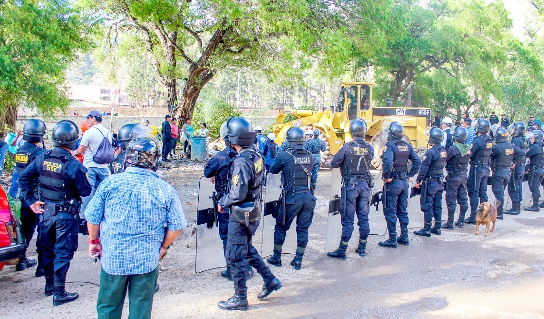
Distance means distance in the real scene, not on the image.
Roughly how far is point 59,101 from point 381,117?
10.3m

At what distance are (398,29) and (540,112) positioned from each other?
61.1ft

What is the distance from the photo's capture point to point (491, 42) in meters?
26.2

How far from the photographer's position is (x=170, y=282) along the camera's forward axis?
5117mm

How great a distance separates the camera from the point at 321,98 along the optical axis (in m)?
74.9

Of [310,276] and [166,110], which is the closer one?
[310,276]

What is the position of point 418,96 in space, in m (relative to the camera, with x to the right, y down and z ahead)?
(9.84, -4.25, 28.95)

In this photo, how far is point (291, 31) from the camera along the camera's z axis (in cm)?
1388

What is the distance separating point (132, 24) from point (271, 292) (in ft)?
48.0

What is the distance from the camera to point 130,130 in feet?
18.2

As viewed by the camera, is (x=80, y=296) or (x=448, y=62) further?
(x=448, y=62)

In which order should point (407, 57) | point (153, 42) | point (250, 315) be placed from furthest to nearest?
point (407, 57)
point (153, 42)
point (250, 315)

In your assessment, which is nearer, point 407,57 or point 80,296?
point 80,296

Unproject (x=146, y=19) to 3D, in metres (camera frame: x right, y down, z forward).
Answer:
(-4.19, -4.65, 14.36)

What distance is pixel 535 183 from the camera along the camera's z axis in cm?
941

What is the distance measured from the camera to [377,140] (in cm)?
1488

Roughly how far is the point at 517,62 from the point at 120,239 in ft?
107

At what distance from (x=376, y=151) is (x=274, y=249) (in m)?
9.92

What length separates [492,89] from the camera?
85.5ft

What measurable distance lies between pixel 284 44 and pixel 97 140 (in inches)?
349

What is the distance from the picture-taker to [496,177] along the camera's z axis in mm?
8570

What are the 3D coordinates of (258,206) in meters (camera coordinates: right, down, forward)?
(-0.14, 0.49, 4.53)

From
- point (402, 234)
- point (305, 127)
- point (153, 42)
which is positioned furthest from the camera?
point (153, 42)
